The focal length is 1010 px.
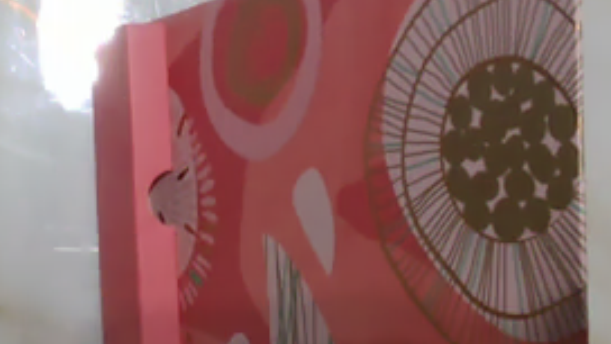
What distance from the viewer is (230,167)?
36.0 centimetres

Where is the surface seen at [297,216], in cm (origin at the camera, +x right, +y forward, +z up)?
(-0.2, 32.7, -1.4)

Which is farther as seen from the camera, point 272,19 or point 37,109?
point 37,109

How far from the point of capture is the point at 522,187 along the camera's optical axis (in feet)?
0.826

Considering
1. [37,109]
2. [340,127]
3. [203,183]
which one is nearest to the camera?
[340,127]

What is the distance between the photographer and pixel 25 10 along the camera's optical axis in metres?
0.409

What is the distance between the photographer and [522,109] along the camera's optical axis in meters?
0.251

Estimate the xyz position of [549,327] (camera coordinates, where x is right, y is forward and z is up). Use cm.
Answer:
(5.6, 24.6, -3.6)

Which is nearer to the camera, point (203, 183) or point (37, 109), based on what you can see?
point (203, 183)

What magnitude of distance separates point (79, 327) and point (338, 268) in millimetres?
149

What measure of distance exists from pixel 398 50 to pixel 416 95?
0.048ft

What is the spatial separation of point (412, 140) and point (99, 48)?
17.6cm

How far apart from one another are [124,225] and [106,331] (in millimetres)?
49

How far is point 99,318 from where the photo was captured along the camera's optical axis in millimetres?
414

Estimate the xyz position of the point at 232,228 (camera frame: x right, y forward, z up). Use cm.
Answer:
(-2.6, 36.0, -2.0)

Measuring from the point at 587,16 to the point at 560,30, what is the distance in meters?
0.225

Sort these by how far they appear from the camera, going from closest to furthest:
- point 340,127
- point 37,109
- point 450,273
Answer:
point 450,273 → point 340,127 → point 37,109

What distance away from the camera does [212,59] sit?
368 mm

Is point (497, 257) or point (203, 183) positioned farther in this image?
point (203, 183)

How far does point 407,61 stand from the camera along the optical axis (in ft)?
0.928

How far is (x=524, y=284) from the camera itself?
0.252 m

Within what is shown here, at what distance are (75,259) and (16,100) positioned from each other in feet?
0.230

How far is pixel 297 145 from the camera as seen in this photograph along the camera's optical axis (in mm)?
326
